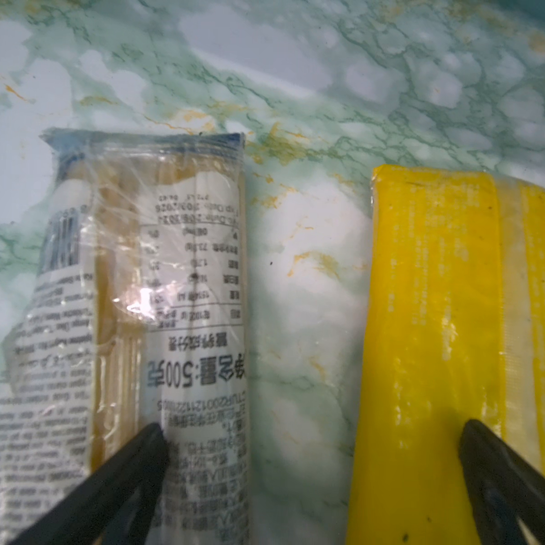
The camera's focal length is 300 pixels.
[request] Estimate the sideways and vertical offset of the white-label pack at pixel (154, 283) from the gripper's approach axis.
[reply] 2.0 inches left, 1.5 inches up
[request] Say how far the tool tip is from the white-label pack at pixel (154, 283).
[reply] 2.6 inches
